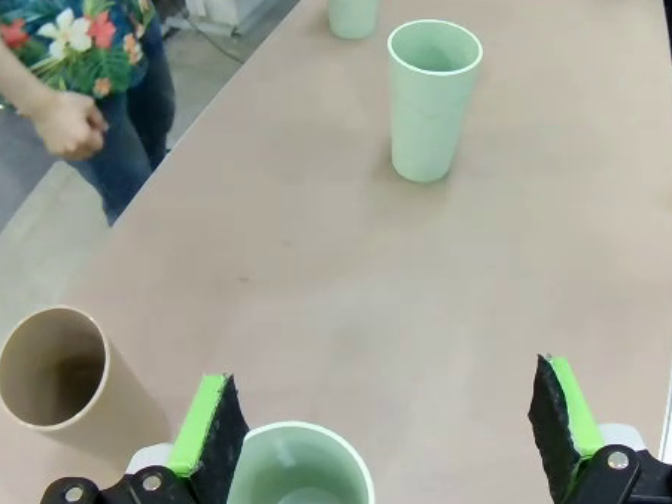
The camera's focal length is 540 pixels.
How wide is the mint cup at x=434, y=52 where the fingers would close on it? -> 72 mm
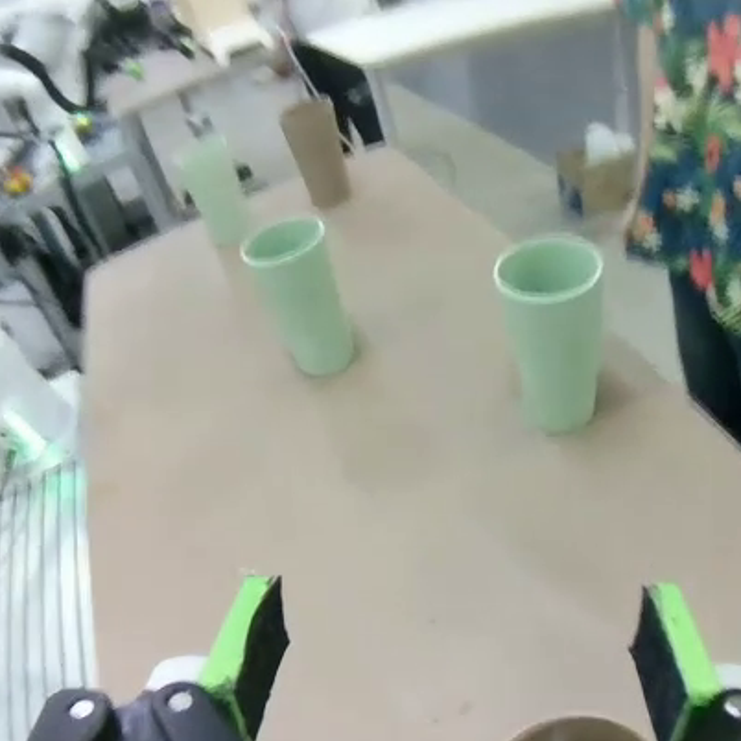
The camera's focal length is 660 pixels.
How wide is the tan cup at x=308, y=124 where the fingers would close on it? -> 72 mm
